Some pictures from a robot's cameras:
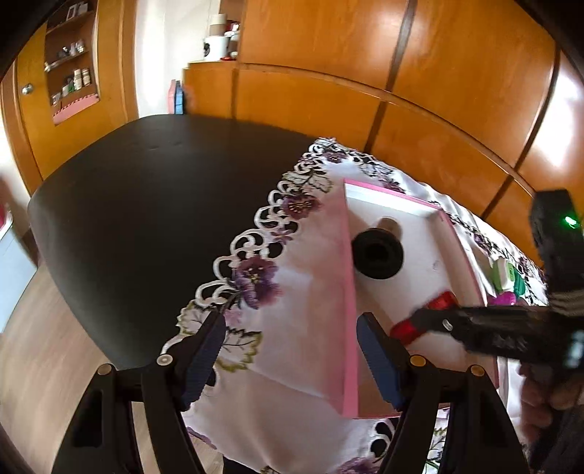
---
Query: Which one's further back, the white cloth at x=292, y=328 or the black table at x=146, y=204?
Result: the black table
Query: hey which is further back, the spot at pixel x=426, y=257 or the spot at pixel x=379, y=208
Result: the spot at pixel x=379, y=208
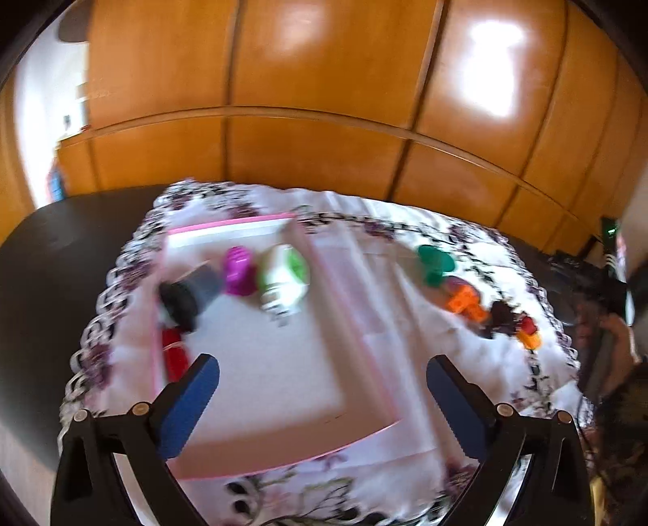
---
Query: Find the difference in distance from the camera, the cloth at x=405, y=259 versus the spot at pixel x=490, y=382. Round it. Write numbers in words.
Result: fourteen centimetres
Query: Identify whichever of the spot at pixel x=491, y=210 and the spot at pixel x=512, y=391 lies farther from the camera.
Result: the spot at pixel x=491, y=210
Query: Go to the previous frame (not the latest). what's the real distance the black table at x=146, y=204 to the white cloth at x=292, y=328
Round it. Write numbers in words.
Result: twenty-seven centimetres
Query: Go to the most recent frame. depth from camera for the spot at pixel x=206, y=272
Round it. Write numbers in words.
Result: twenty-three centimetres
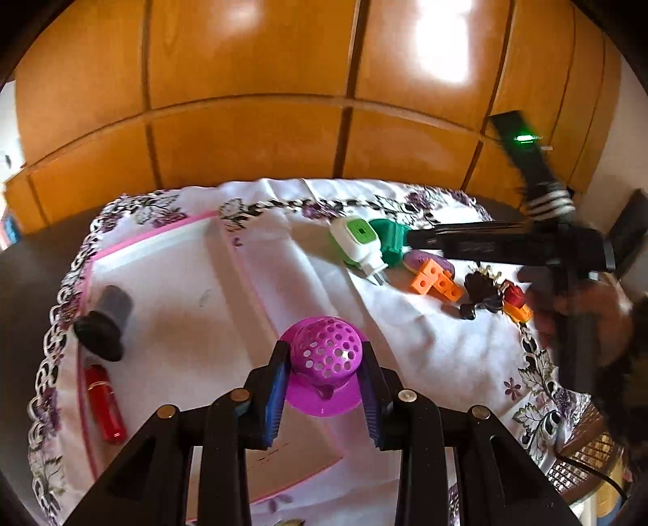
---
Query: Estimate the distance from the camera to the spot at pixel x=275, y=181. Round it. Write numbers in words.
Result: forty-three centimetres
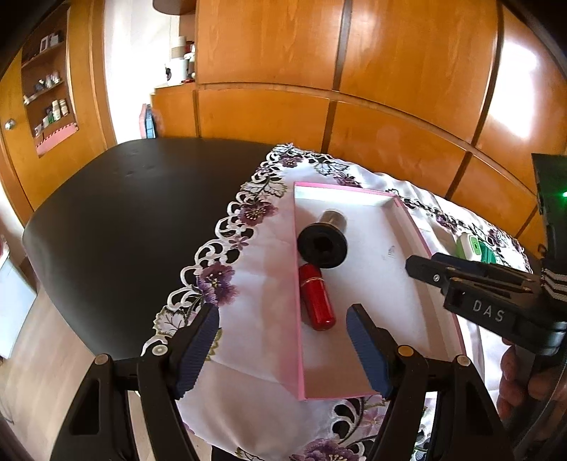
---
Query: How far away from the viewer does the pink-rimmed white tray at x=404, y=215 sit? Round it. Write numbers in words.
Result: thirty-two centimetres
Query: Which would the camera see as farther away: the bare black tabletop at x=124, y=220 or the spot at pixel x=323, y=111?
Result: the spot at pixel x=323, y=111
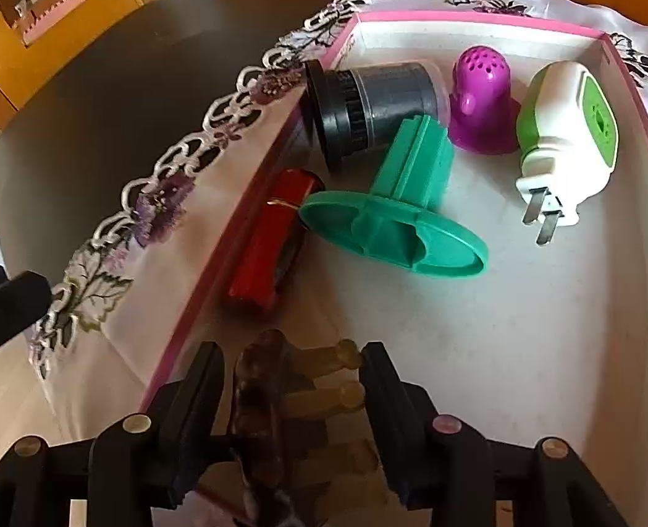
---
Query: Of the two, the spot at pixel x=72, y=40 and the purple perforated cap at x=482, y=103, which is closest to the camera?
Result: the purple perforated cap at x=482, y=103
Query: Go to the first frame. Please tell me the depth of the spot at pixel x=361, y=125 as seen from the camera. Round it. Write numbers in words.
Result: forty-five centimetres
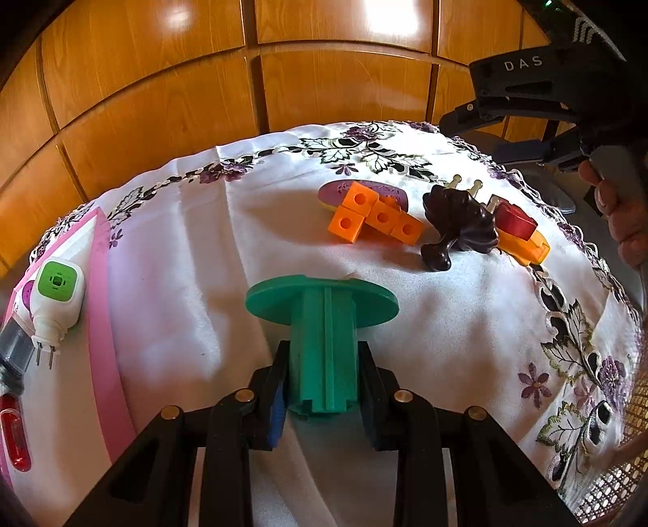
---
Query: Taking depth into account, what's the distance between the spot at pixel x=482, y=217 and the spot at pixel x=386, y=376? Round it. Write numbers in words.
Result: eleven centimetres
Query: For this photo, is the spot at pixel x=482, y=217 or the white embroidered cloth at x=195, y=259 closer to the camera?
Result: the spot at pixel x=482, y=217
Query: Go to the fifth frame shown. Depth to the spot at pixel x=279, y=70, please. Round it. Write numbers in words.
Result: twenty-eight centimetres
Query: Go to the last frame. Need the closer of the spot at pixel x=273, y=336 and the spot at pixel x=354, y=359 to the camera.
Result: the spot at pixel x=354, y=359
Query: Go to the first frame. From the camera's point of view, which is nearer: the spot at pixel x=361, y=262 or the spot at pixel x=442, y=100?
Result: the spot at pixel x=361, y=262
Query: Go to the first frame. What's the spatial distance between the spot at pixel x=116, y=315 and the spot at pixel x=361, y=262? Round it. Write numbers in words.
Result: twenty-seven centimetres
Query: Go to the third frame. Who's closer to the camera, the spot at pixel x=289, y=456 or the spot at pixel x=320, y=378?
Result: the spot at pixel x=320, y=378
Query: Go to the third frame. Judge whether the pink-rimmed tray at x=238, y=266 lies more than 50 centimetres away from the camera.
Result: no
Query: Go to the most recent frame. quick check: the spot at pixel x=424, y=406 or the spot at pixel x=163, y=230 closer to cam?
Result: the spot at pixel x=424, y=406
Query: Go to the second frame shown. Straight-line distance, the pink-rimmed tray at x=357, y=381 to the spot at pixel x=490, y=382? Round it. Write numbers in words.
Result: nineteen centimetres
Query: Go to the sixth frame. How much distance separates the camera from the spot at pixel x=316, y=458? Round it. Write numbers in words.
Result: nine centimetres
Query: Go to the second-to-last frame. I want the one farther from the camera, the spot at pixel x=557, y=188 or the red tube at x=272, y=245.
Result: the red tube at x=272, y=245
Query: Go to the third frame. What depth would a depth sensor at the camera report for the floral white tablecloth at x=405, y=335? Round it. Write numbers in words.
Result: twenty-four centimetres
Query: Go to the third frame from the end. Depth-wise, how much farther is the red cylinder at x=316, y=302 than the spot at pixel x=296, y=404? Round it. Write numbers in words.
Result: five centimetres
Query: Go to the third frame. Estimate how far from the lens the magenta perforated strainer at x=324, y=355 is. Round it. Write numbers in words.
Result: ten centimetres
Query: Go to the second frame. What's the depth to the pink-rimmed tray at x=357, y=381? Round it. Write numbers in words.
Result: twenty-three centimetres
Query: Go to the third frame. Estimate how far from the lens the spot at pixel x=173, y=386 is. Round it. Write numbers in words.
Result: seventeen centimetres
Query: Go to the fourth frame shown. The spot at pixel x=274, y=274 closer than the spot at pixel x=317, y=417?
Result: no
